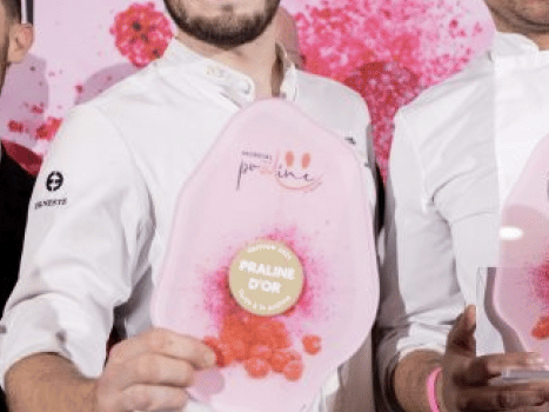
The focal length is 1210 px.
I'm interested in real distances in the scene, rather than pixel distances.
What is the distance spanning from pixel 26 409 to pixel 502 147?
0.86m

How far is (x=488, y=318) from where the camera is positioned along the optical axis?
176 cm

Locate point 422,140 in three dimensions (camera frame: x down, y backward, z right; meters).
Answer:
(-0.11, -2.03, 0.25)

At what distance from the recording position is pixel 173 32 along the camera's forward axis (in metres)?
2.78

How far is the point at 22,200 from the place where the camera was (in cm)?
233

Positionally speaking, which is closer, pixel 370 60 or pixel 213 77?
pixel 213 77

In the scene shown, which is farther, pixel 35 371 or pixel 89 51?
pixel 89 51

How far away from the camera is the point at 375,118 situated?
275cm

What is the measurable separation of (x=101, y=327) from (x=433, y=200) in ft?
1.95

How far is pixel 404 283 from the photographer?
1.96m

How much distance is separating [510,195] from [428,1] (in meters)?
1.23

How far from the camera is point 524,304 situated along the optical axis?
63.7 inches

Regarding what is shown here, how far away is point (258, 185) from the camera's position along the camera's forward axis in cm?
149

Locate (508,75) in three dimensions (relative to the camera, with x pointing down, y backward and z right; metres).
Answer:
(-0.21, -1.99, 0.39)

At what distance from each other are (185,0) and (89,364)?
632mm

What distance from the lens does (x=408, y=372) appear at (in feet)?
6.03

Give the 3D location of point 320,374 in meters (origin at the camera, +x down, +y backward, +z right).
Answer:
(0.20, -1.46, 0.06)

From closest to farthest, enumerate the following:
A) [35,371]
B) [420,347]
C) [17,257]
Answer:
1. [35,371]
2. [420,347]
3. [17,257]

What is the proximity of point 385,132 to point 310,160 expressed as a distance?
127cm

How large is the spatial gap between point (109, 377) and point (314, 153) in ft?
1.24

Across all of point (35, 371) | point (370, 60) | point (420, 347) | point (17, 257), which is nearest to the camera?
point (35, 371)

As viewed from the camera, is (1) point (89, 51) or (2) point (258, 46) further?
(1) point (89, 51)

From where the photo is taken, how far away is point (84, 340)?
1.67 meters
